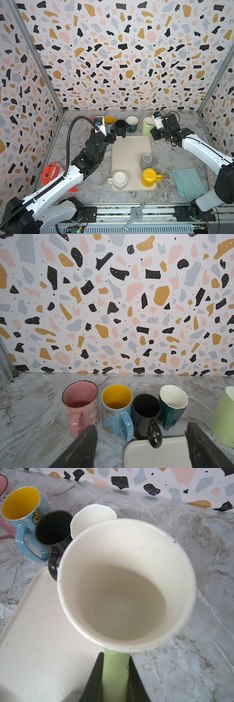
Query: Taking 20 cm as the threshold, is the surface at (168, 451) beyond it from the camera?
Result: yes
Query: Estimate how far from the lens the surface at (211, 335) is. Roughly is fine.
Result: 52 cm
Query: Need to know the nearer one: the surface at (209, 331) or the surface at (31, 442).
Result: the surface at (31, 442)
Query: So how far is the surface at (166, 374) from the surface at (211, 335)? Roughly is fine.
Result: 27 cm
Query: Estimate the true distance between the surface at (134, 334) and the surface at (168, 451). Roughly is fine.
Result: 39 cm
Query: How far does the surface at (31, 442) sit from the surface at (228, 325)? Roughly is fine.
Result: 79 cm
